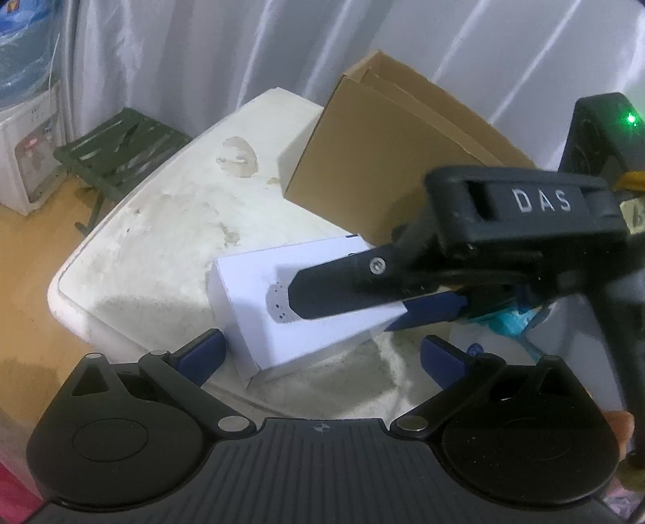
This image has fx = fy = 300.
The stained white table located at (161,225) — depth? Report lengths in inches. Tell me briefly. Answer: 7.0 inches.
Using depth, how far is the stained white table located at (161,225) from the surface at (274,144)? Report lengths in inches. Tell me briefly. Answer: About 5.6 inches, straight-line.
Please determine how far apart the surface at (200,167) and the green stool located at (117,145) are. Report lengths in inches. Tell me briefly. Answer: Roughly 18.9 inches in a straight line.
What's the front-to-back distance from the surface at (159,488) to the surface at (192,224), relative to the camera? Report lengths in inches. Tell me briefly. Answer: Looks like 5.9 inches.
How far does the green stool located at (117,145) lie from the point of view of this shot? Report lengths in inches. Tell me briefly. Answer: That's 19.7 inches.
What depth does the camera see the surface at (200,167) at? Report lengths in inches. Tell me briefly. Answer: Maybe 8.6 inches.
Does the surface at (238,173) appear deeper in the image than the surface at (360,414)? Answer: yes
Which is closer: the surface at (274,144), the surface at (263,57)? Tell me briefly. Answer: the surface at (274,144)
